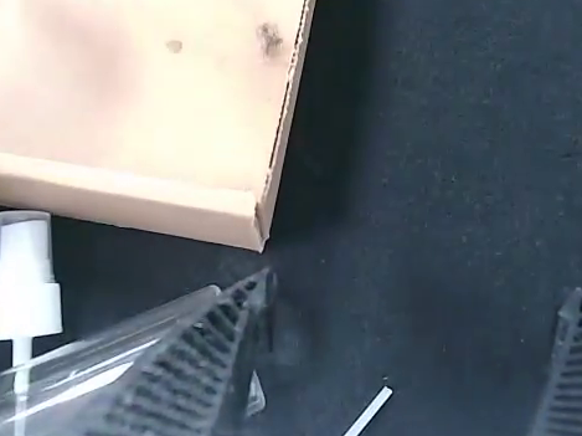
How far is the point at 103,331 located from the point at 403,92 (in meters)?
0.142

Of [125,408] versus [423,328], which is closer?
[125,408]

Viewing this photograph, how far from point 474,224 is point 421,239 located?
0.83 inches

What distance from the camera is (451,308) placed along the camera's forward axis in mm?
199

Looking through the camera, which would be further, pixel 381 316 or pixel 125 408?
pixel 381 316

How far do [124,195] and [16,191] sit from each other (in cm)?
4.8

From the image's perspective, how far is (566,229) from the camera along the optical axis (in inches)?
7.97

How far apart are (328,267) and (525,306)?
0.235 feet

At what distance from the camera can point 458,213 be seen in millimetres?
205

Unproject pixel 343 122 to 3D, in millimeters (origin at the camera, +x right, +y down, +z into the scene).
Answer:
(20, -37, 215)

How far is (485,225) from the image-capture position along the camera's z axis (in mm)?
207

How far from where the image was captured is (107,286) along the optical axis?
0.212 metres

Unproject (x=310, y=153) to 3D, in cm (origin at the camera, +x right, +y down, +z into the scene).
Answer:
(0.8, -2.5, 21.3)

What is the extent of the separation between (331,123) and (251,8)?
0.198 ft

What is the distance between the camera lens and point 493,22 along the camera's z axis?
8.62 inches

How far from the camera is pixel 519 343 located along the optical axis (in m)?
0.195

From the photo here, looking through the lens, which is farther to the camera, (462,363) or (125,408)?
(462,363)

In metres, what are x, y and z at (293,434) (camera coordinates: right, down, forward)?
(0.001, 0.074, 0.196)

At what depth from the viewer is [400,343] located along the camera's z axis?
19.8cm

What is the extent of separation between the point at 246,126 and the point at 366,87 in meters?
0.049

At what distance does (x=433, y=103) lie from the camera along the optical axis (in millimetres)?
214
